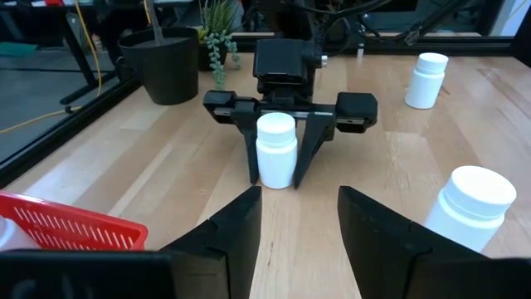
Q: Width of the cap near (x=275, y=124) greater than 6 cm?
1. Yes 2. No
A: 2
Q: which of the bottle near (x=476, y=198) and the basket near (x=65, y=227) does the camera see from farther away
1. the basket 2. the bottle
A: 1
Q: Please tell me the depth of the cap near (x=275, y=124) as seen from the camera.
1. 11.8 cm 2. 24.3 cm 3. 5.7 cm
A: 2
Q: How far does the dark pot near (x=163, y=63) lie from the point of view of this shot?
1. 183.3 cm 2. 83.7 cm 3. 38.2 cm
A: 3
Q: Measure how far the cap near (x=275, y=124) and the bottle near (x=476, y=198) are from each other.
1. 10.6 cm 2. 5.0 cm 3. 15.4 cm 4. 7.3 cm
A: 3
